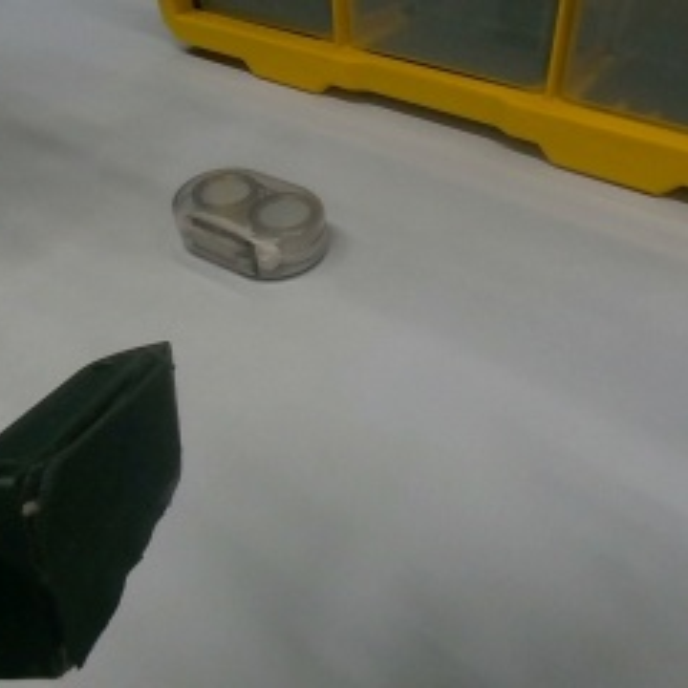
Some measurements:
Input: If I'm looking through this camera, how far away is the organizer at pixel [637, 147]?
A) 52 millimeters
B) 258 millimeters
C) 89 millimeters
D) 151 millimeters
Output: B
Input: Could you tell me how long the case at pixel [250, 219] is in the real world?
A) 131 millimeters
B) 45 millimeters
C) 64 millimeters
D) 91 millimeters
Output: C
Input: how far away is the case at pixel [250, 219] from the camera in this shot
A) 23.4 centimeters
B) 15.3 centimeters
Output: A
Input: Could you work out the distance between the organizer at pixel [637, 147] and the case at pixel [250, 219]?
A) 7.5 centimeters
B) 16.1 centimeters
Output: B
